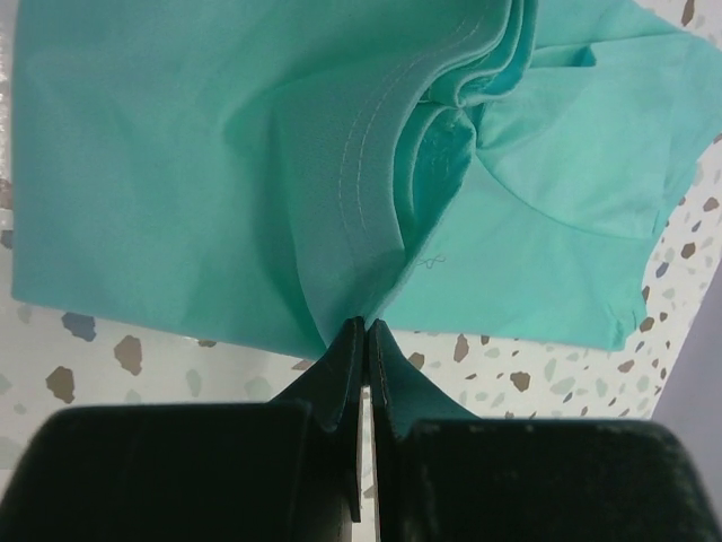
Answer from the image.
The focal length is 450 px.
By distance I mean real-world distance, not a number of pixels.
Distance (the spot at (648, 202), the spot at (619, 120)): 6.9 centimetres
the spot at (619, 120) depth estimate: 29.0 centimetres
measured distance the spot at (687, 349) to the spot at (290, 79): 44.2 centimetres
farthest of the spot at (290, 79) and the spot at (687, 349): The spot at (687, 349)
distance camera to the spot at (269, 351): 24.0 centimetres
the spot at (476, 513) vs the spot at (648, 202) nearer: The spot at (476, 513)
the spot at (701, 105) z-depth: 32.2 centimetres
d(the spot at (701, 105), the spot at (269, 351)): 35.1 centimetres
